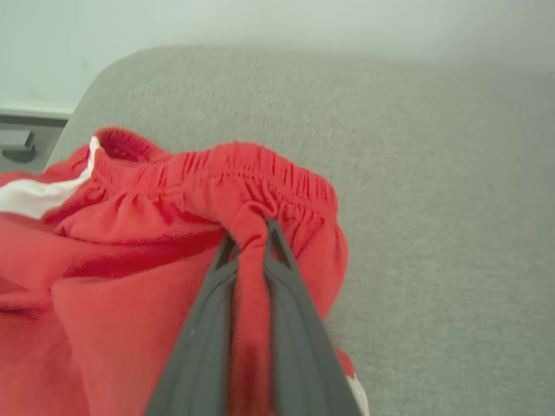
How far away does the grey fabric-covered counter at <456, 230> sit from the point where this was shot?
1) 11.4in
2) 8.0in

2

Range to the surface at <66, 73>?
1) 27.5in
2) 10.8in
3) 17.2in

3

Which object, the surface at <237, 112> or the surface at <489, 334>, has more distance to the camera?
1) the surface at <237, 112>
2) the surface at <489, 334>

1

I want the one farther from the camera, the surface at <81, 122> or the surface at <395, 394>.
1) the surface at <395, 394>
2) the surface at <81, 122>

2

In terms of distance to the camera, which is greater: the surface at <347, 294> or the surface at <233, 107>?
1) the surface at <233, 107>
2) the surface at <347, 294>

1

